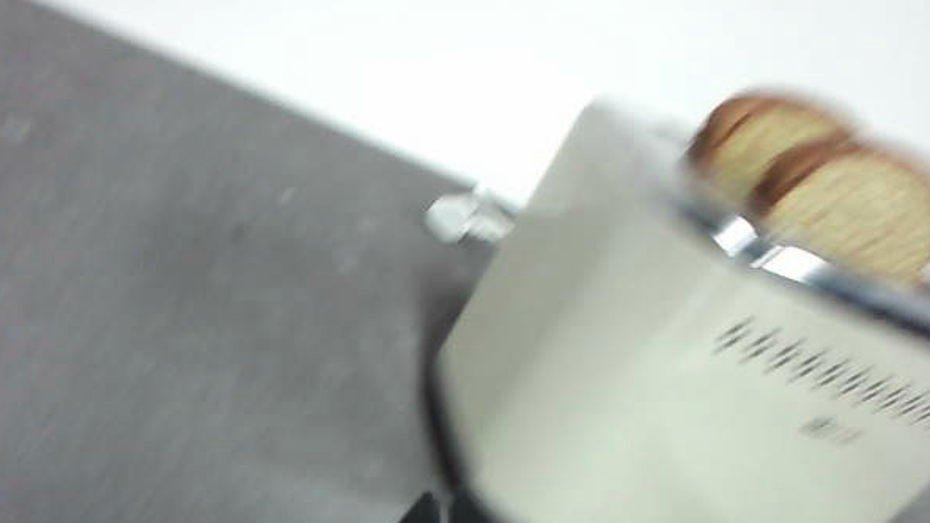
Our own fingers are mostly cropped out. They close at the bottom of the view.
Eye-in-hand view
Q1. How much further along its pointing direction must the tool tip go to reach the level of the toaster at x=679, y=394?
Options: 16.0 cm | 11.0 cm | 23.3 cm | 33.8 cm
A1. 16.0 cm

Q2. From the wrist camera view, is the toaster at x=679, y=394 on the gripper's left side?
Options: No | Yes
A2. No

